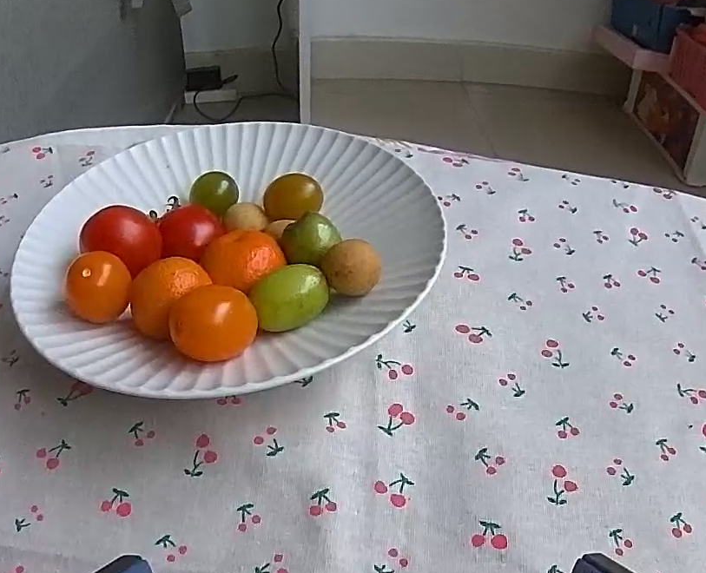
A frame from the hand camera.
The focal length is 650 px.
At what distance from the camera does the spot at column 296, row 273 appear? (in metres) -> 0.280 metres
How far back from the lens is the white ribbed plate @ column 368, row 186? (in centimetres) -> 35.4 centimetres
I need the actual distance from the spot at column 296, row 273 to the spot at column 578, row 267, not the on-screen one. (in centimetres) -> 17.7 centimetres
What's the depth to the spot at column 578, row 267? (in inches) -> 14.3 inches
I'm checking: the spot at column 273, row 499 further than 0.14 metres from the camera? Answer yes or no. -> yes
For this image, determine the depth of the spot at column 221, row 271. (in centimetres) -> 29.3 centimetres
